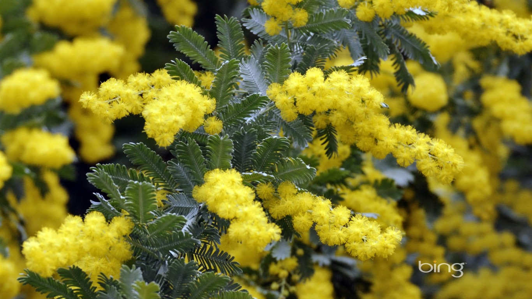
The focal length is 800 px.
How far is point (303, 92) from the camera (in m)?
0.38
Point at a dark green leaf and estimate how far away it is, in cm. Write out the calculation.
Position in the image: (149, 164)
Edge pixels: (126, 143), (176, 188)
Size in pixels = √((176 − 126)² + (188 − 143)²) = 67 px
Physical size ≈ 3.3 cm
Distance = focal length × physical size ÷ size in pixels = 800 × 3.3 ÷ 67 = 39.4 cm
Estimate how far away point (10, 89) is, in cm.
59.7
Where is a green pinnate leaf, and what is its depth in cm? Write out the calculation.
Position in the image: (194, 47)
Edge pixels: (174, 30), (217, 67)
Size in pixels = √((217 − 174)² + (67 − 30)²) = 57 px
Physical size ≈ 2.9 cm
Distance = focal length × physical size ÷ size in pixels = 800 × 2.9 ÷ 57 = 40.7 cm
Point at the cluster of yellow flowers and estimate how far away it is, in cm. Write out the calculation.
Position in the image: (363, 120)
Edge pixels: (273, 83), (458, 169)
Size in pixels = √((458 − 273)² + (169 − 83)²) = 204 px
Physical size ≈ 10.0 cm
Distance = focal length × physical size ÷ size in pixels = 800 × 10.0 ÷ 204 = 39.2 cm
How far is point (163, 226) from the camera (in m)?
0.36
